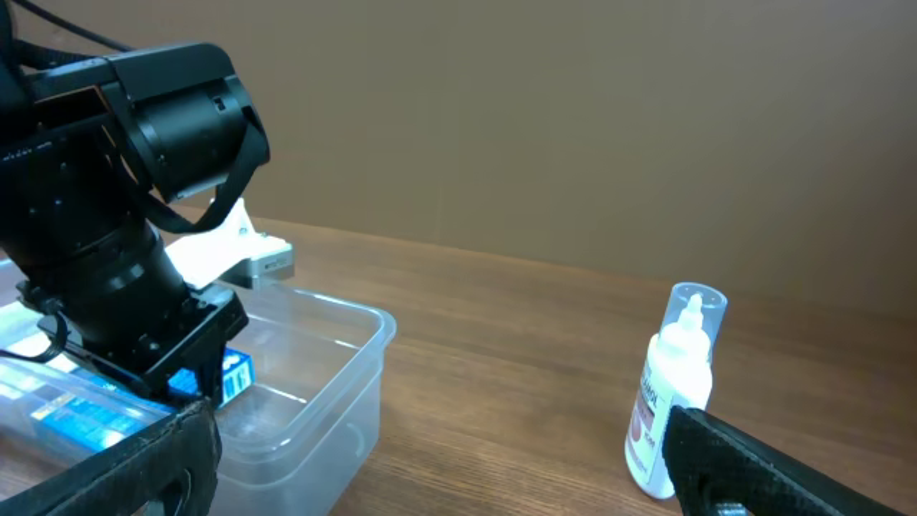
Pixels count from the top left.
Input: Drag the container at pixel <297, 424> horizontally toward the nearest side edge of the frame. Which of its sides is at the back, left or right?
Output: right
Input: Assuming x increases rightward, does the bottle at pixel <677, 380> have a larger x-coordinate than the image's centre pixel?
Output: yes
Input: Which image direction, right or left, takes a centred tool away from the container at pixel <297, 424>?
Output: right
